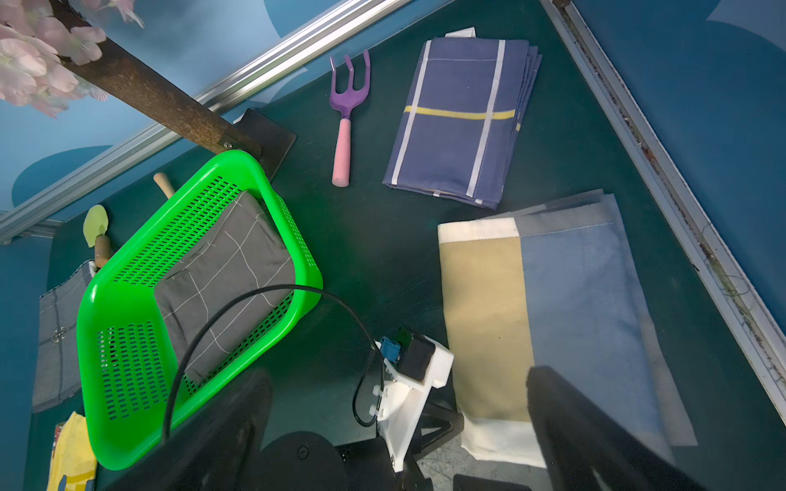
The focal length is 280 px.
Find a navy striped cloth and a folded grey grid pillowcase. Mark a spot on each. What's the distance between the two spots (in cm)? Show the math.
Navy striped cloth: pixel (464, 123), depth ~ 38.0 cm
Folded grey grid pillowcase: pixel (229, 272), depth ~ 44.2 cm
Difference in the image plane ~ 41.1 cm
Depth difference = 44.2 - 38.0 = 6.2 cm
Straight-line distance = sqrt(difference in the image plane**2 + depth difference**2) = sqrt(41.1**2 + 6.2**2) = 41.6 cm
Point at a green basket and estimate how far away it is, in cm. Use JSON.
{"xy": [85, 340], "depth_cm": 40.9}
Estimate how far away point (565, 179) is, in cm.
33.0
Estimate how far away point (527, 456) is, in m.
0.287
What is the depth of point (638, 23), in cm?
29.3
